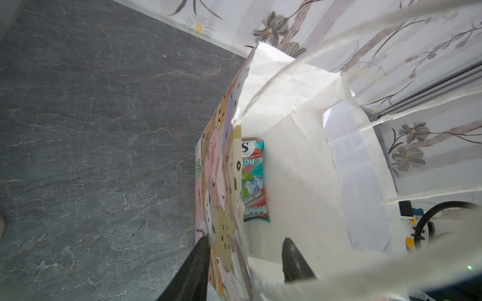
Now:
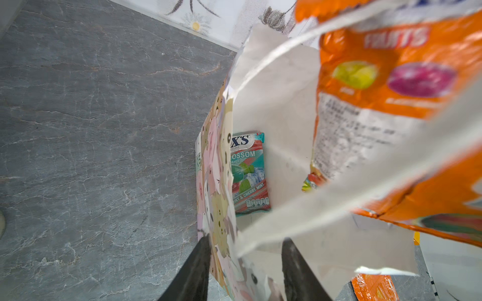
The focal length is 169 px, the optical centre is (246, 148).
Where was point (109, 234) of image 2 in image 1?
[108, 238]
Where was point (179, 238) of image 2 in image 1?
[177, 243]
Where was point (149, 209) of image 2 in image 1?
[148, 214]
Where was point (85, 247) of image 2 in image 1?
[83, 251]
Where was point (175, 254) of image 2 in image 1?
[173, 259]
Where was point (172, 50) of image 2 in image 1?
[174, 52]
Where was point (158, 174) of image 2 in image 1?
[157, 179]
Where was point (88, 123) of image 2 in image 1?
[88, 126]
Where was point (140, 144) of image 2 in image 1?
[140, 148]
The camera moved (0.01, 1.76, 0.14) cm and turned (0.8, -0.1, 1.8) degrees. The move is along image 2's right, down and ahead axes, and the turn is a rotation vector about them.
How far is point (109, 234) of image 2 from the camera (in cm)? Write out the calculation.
Match in image 1: (108, 238)
Lens distortion: small, but non-square pixels can throw off triangulation
Depth by eye ≈ 25.5 cm
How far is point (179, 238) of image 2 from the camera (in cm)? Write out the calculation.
Match in image 1: (177, 243)
Lens distortion: small, but non-square pixels can throw off triangulation
Depth by eye ≈ 29.2 cm
